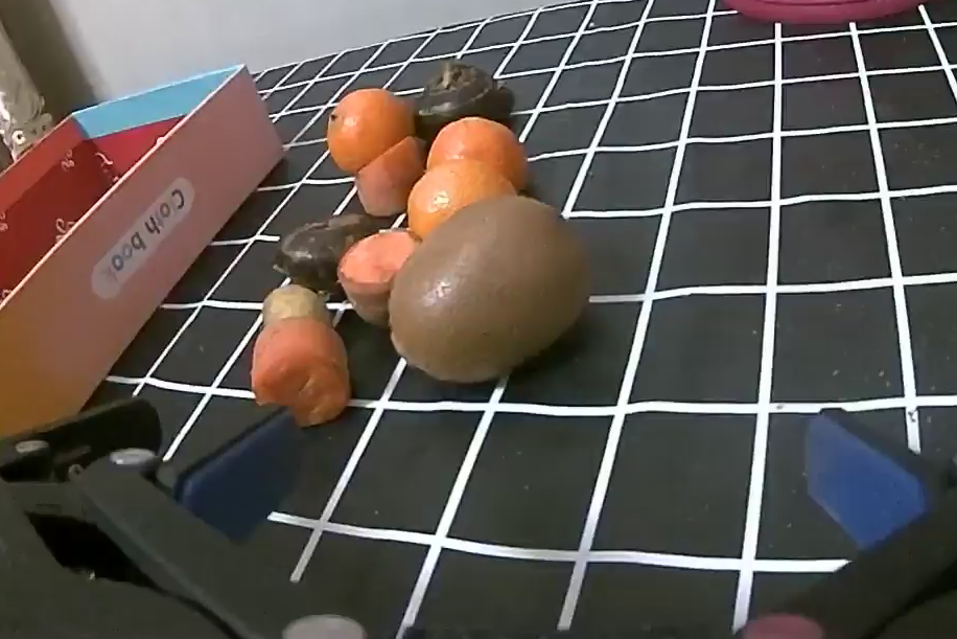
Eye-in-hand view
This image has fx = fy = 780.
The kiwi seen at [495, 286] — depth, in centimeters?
Roughly 20.8 centimeters from the viewpoint.

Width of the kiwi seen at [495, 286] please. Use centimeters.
6.0 centimeters

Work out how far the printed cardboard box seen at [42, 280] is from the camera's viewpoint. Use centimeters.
25.5 centimeters.

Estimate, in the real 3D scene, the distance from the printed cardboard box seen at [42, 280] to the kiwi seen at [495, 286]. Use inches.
I'd say 7.5 inches.

